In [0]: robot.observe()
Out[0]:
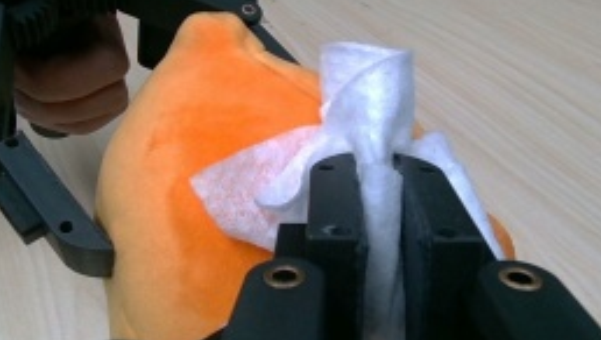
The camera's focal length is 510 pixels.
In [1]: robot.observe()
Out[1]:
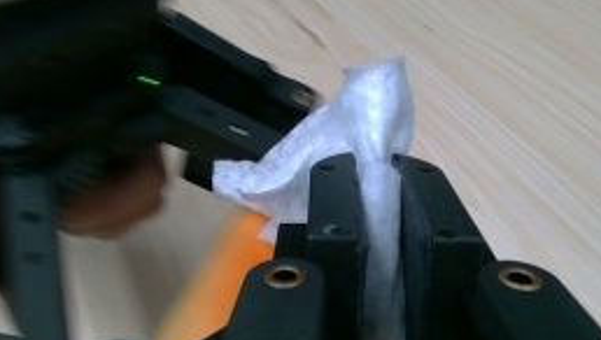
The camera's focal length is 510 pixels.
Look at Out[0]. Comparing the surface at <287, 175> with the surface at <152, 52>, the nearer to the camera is the surface at <287, 175>.
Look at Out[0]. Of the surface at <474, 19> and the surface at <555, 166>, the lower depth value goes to the surface at <555, 166>.
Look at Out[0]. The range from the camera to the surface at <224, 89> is 131 mm.
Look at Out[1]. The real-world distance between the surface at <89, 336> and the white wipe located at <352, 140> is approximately 187 mm.
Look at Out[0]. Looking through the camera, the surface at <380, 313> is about 87 mm away.
